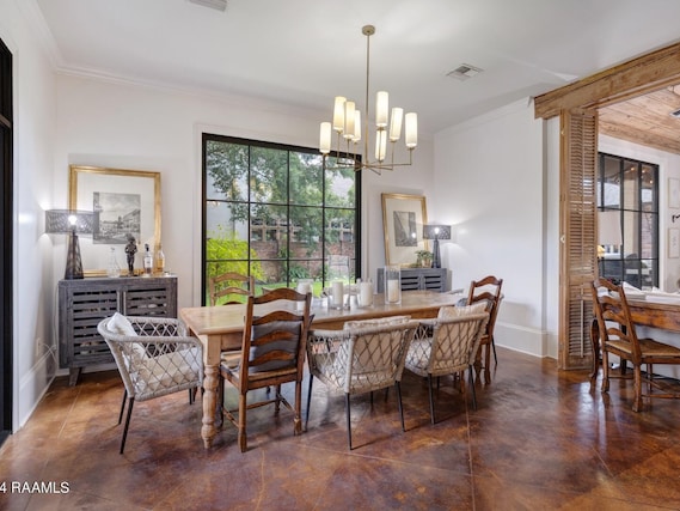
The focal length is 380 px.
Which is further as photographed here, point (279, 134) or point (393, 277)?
point (279, 134)

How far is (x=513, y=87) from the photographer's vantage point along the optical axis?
4024 mm

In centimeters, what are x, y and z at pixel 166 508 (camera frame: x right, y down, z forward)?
(-81, 119, 178)

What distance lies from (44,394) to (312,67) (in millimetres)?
3707

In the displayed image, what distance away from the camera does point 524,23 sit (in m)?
2.85

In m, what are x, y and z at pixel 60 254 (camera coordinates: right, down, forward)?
(-2.63, -0.01, 3.57)

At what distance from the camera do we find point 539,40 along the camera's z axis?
10.1 ft

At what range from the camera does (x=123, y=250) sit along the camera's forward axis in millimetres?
3803

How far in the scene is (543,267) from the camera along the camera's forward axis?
4216 mm

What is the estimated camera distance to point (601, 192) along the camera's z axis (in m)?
5.36

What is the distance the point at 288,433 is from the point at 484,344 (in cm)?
195

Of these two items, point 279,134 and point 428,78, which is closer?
point 428,78

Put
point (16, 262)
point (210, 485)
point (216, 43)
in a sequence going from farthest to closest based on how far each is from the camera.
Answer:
point (216, 43), point (16, 262), point (210, 485)

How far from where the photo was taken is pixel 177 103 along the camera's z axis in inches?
160

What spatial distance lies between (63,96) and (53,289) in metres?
1.82

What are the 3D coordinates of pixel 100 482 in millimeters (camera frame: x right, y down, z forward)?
(-1249, 1186, 1981)

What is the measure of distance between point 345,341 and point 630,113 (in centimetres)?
480

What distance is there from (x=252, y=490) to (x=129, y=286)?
7.54ft

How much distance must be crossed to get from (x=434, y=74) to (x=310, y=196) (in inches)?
79.8

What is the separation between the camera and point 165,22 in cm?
290

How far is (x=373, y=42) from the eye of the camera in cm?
314

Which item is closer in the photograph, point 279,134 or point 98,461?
point 98,461

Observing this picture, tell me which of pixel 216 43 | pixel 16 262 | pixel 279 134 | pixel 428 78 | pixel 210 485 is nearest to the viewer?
pixel 210 485
